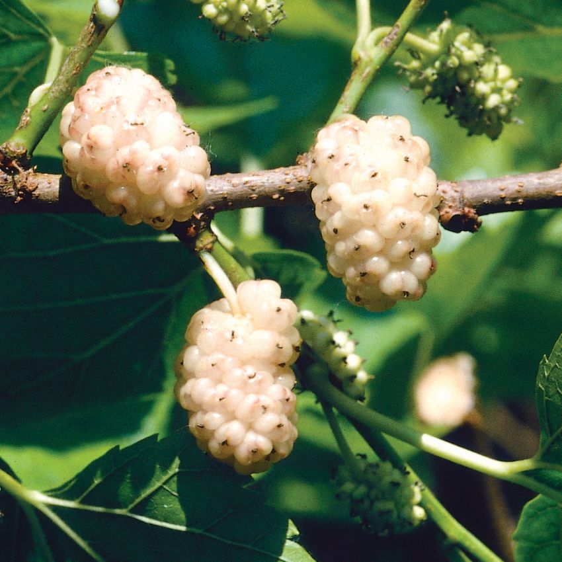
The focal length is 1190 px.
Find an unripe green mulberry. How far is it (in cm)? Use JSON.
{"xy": [466, 79], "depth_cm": 15.3}
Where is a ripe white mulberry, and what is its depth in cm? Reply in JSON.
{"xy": [375, 209], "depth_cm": 12.7}
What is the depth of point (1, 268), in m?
0.147
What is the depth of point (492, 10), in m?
0.180
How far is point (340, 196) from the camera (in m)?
0.128
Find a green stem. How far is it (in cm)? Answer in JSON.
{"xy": [342, 441], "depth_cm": 14.5}
